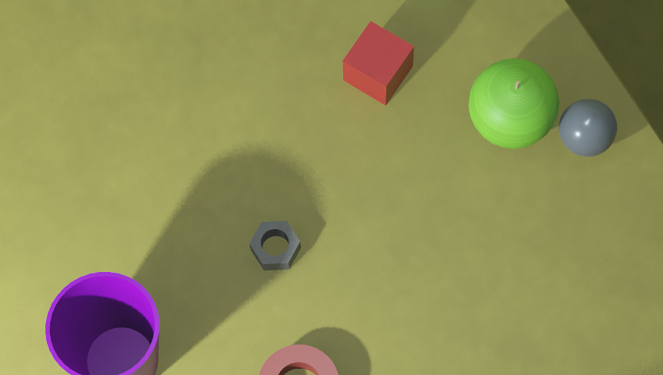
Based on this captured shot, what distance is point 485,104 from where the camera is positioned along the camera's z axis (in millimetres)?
1321

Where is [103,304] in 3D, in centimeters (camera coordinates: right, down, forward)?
(-16.0, 8.2, 128.1)

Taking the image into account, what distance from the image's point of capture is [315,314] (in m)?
1.33

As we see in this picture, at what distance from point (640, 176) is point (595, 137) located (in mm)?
56

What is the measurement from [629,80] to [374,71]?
81.6 cm

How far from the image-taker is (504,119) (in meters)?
1.32

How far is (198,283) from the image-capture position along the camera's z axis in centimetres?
133.6

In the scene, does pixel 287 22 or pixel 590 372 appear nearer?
pixel 590 372

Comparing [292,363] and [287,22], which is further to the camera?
[287,22]

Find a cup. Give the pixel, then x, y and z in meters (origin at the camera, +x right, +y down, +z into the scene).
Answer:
(104, 326), at (-0.163, 0.100, 1.314)

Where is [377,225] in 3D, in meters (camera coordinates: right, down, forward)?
(0.034, 0.028, 1.348)

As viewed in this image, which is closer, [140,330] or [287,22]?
[140,330]

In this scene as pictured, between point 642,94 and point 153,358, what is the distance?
0.99 m

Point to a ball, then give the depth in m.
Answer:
(588, 127), 1.325 m

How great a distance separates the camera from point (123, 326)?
132.0 centimetres

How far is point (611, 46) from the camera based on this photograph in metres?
2.11

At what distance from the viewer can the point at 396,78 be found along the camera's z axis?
53.47 inches

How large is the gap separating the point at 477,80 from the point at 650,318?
0.21 m

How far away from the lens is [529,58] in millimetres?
1389
